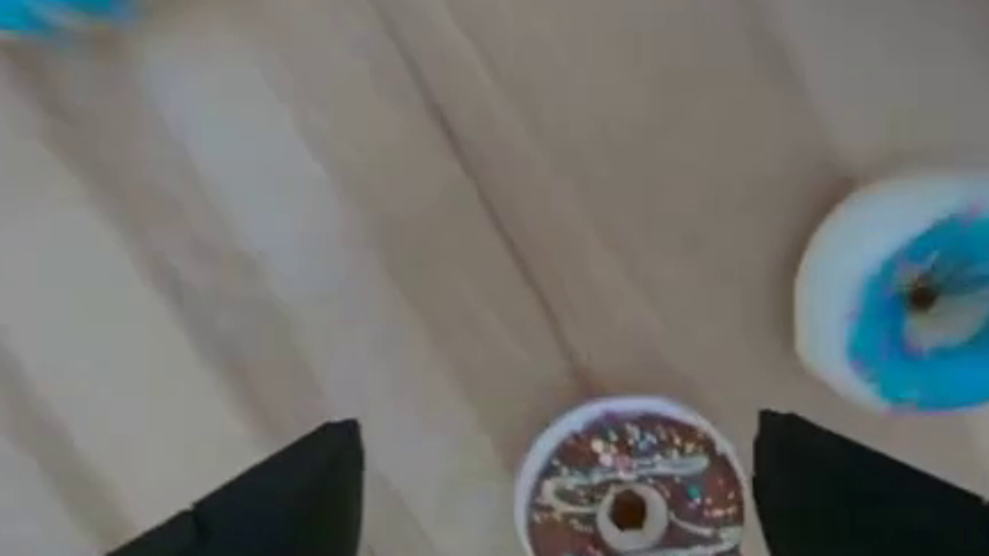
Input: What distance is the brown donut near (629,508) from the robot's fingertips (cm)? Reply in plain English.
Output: The straight-line distance between the gripper tips and the brown donut near (629,508) is 6.1 centimetres.
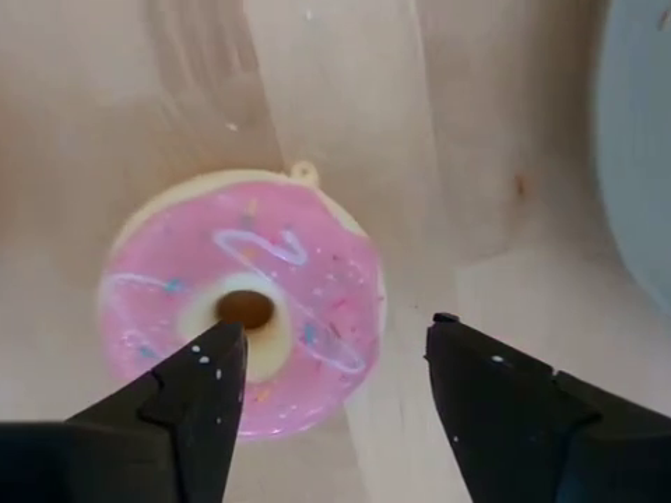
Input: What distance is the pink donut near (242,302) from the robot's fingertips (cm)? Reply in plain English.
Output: The straight-line distance between the gripper tips and the pink donut near (242,302) is 3.3 centimetres.
